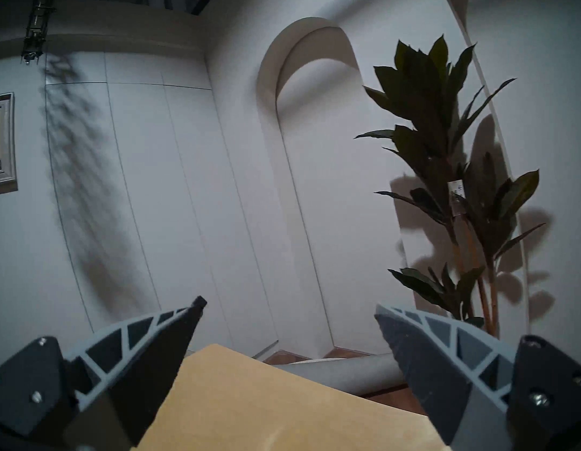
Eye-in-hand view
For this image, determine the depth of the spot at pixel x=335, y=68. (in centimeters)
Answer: 152.3 cm.
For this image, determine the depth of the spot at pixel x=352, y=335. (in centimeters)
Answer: 181.0 cm.
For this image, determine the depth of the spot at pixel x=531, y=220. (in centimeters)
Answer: 99.4 cm.
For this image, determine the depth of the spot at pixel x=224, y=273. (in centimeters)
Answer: 190.0 cm.
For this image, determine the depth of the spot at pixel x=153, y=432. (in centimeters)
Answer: 39.3 cm.
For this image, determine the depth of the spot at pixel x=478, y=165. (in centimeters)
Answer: 95.3 cm.
